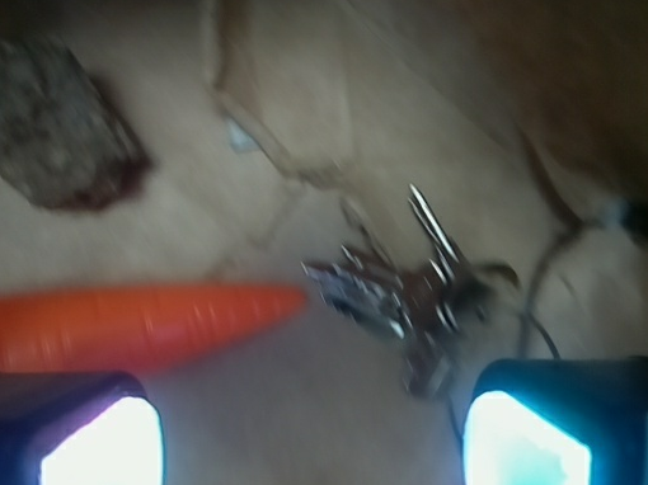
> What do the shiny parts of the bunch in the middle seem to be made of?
They seem to be made of metal.
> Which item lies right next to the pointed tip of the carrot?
A bunch of keys
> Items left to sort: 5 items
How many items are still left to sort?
There are 5 items left to sort.
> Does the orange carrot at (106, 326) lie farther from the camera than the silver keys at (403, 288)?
no
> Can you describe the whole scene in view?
A bright orange carrot and a blurry bunch of keys lie on a pale, creased surface, with a rough grey lump at the upper left. A thin dark cord runs down the right side, and two gripper fingers with glowing pale tips show at the bottom.
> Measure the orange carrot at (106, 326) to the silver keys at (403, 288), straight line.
8.6 cm
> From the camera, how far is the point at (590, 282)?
13.5 cm
